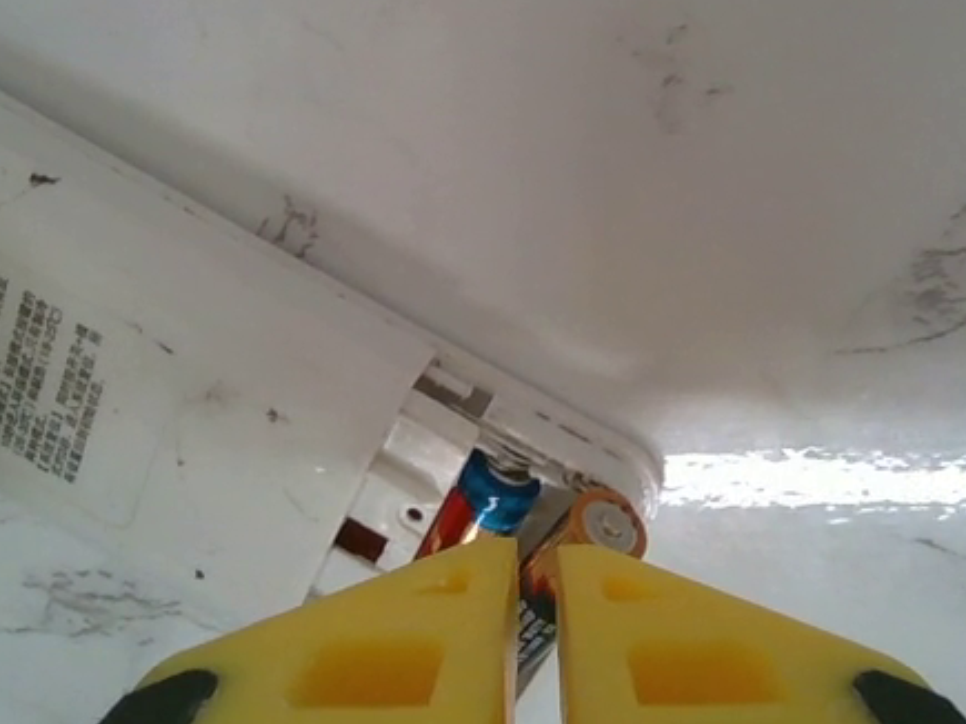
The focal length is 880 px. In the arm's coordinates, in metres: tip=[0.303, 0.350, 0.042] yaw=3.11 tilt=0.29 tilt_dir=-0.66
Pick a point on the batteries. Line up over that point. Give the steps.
Batteries: pixel (494, 494)
Spot straight below the gripper: (574, 495)
Error right in the picture ≈ -0.010 m
Error up in the picture ≈ 0.000 m
Picture right, in the arm's axes = (cos(yaw), sin(yaw)) = (cos(3.11), sin(3.11)) = (-1.000, 0.032)
Picture up, in the arm's axes = (-sin(yaw), cos(yaw)) = (-0.032, -1.000)
Move = error right × picture right + error up × picture up = -0.010 × (-1.000, 0.032) + 0.000 × (-0.032, -1.000) = (0.010, 0.000) m
Goal = tip + move = (0.303, 0.350) + (0.010, 0.000) = (0.313, 0.350) m
Length of the move = √(0.010² + 0.000²) = 0.010 m
Lined up before moving (within 0.02 m)? 0.010 < 0.02, so yes
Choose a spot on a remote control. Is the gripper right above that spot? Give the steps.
Remote control: pixel (156, 352)
Spot straight below the gripper: (574, 495)
Error right in the picture ≈ -0.054 m
Error up in the picture ≈ 0.017 m
Picture right, in the arm's axes = (cos(yaw), sin(yaw)) = (cos(3.11), sin(3.11)) = (-1.000, 0.032)
Picture up, in the arm's axes = (-sin(yaw), cos(yaw)) = (-0.032, -1.000)
Move = error right × picture right + error up × picture up = -0.054 × (-1.000, 0.032) + 0.017 × (-0.032, -1.000) = (0.053, -0.019) m
Goal = tip + move = (0.303, 0.350) + (0.053, -0.019) = (0.356, 0.331) m
Length of the move = √(0.053² + (-0.019)²) = 0.056 m
Lined up (within 0.02 m)? 0.056 ≥ 0.02, so no
